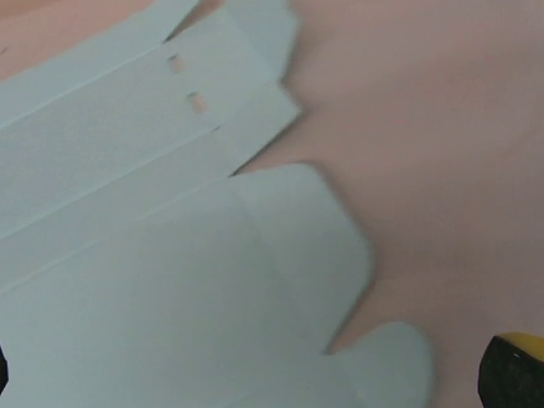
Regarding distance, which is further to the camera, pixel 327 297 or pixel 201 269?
pixel 201 269

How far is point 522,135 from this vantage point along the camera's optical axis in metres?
0.23

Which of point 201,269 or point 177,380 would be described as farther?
point 201,269

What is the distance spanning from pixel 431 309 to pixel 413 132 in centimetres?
9.1

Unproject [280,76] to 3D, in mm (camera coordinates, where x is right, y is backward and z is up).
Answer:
(5, -285, 75)

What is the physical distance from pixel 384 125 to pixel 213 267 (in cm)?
11.1

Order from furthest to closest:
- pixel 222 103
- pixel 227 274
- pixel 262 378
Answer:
pixel 222 103 → pixel 227 274 → pixel 262 378

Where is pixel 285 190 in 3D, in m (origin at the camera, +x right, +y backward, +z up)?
(0.006, -0.241, 0.007)

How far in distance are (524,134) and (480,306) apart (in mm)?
87

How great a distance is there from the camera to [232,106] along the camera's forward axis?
11.19 inches

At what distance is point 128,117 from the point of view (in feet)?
0.99

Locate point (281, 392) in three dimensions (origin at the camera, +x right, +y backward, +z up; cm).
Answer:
(0.3, -19.0, -7.2)

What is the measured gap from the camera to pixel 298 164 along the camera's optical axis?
248mm

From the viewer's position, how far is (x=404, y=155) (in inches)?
9.32

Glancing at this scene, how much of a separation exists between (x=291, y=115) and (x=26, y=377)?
0.18 metres

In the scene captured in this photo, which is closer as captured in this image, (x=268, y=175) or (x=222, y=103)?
(x=268, y=175)

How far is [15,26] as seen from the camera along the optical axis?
1.334 ft

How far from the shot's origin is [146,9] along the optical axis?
357mm

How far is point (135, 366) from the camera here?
209mm

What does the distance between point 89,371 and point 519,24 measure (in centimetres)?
27.9

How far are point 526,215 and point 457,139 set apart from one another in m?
0.05

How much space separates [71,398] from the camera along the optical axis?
0.21 m

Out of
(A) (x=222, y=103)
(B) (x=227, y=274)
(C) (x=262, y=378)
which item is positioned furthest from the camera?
(A) (x=222, y=103)
